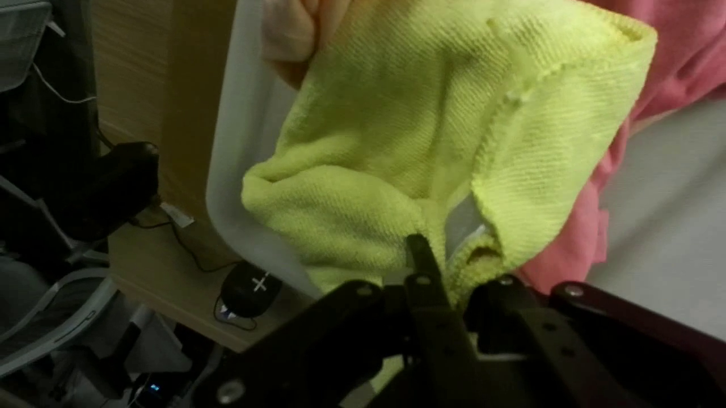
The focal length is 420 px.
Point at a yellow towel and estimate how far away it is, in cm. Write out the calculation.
Pixel: (467, 97)
Endpoints: (314, 58), (570, 207)
Apparent span = √((570 - 314)² + (207 - 58)²) = 296 px
Physical span ≈ 10.4 cm
Depth = focal length · physical span / apparent span = 420 · 10.4 / 296 = 14.8 cm
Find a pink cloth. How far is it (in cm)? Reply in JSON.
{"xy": [687, 74], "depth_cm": 18.1}
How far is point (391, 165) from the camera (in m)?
0.169
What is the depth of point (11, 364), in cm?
124.2
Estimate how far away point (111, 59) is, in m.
0.648
